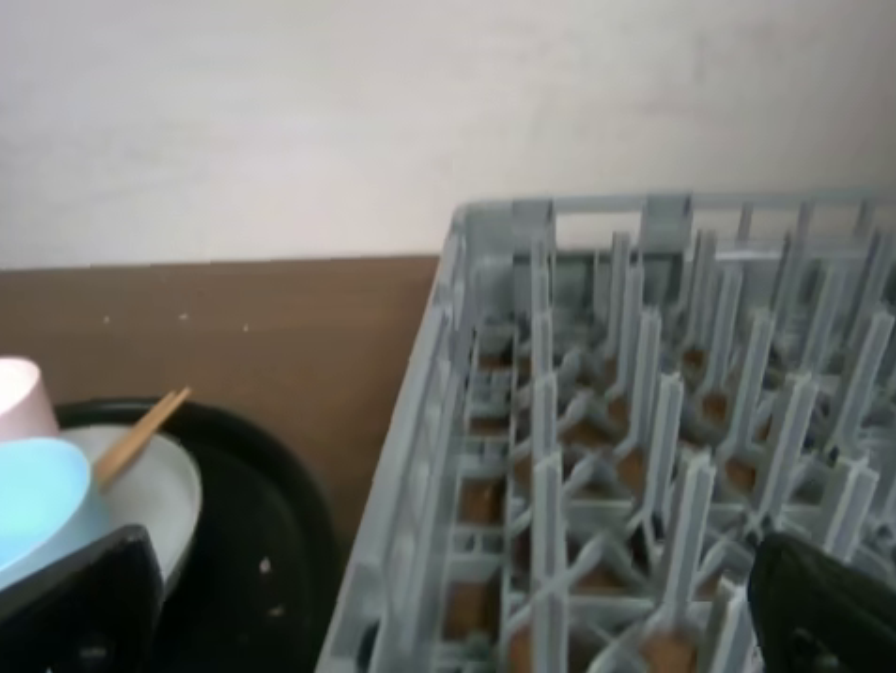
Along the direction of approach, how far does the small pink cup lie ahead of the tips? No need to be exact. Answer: 0.17 meters.
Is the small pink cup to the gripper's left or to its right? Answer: Left.
